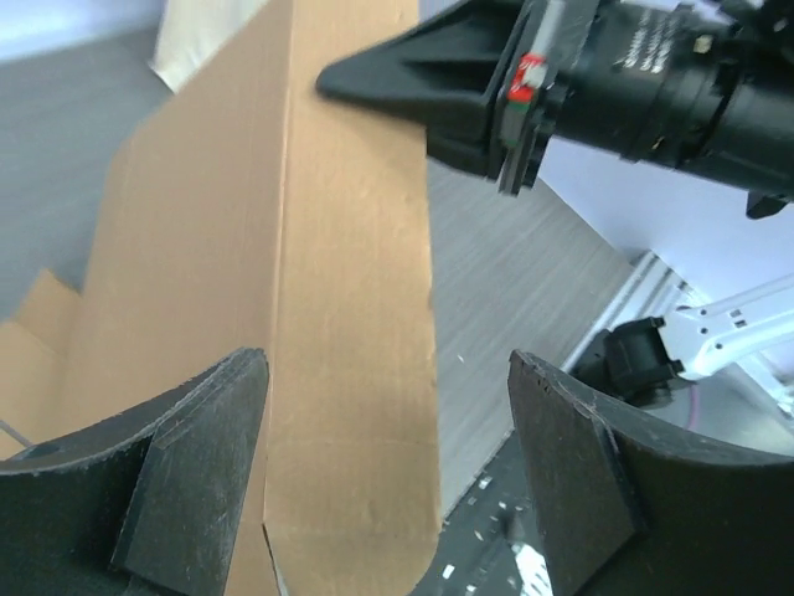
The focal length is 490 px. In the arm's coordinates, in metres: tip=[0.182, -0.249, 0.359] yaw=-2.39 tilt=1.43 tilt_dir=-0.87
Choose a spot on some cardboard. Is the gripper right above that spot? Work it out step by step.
Cardboard: at (263, 224)
Going straight down, the gripper lands at: (362, 392)
Offset right in the picture: about -0.043 m
Offset up in the picture: about 0.069 m
Picture right, in the arm's axes = (cos(yaw), sin(yaw)) = (cos(-2.39), sin(-2.39)) = (-0.731, -0.683)
Picture up, in the arm's axes = (-sin(yaw), cos(yaw)) = (0.683, -0.731)
Move = offset right * picture right + offset up * picture up = -0.043 * (-0.731, -0.683) + 0.069 * (0.683, -0.731) = (0.079, -0.021) m
Goal = tip + move = (0.182, -0.249) + (0.079, -0.021) = (0.261, -0.270) m
Length of the move = sqrt(0.079^2 + (-0.021)^2) = 0.082 m
Lined up (within 0.02 m)? 0.082 >= 0.02, so no
